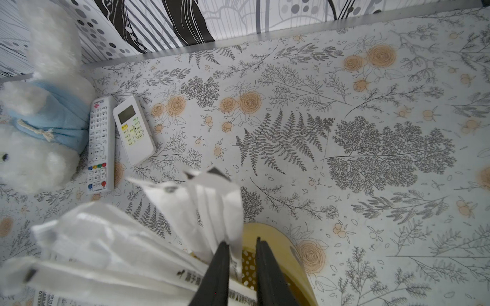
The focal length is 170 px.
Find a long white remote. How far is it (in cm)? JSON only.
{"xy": [101, 131], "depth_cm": 33.4}
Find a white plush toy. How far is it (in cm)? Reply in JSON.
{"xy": [43, 142], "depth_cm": 28.3}
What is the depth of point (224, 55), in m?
0.334
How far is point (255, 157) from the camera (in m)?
0.277
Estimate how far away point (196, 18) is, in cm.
33.0
